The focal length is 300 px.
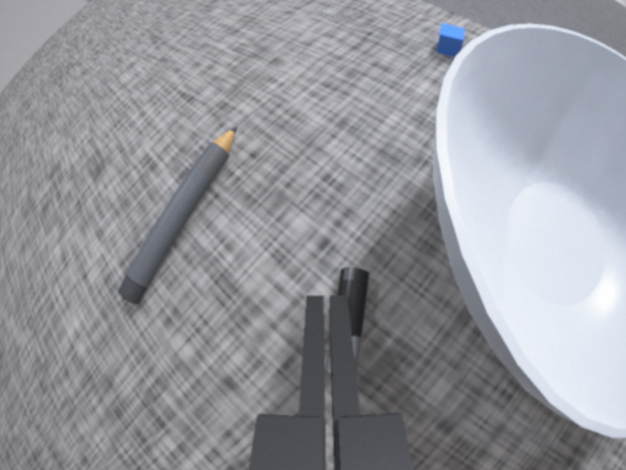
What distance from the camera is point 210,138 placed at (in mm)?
200

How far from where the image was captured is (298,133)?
188 mm

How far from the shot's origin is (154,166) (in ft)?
0.66

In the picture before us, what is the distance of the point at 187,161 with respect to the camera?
19.7 cm

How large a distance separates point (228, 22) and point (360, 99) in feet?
0.63

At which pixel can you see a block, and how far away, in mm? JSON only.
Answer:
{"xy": [450, 40], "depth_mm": 180}

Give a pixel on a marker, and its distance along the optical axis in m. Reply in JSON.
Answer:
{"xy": [175, 217], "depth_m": 0.167}

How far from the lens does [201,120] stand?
0.21m

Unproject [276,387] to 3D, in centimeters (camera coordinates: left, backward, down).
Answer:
(1.9, -14.0, 7.7)

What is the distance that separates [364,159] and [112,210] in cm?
18.5

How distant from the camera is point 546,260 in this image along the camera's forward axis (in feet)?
0.43

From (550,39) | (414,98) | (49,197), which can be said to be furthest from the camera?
(49,197)

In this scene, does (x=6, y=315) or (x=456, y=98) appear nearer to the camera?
(x=456, y=98)

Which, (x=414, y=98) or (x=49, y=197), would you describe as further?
(x=49, y=197)

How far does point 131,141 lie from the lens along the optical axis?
218mm

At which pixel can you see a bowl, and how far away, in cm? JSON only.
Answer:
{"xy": [580, 226], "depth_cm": 13.2}

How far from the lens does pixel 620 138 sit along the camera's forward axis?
0.11 metres

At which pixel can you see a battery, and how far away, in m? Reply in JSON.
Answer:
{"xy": [356, 302], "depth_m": 0.135}

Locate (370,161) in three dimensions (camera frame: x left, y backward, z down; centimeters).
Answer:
(-3.4, -17.3, -4.3)

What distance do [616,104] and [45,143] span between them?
53.3cm

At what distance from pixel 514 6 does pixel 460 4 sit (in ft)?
1.64
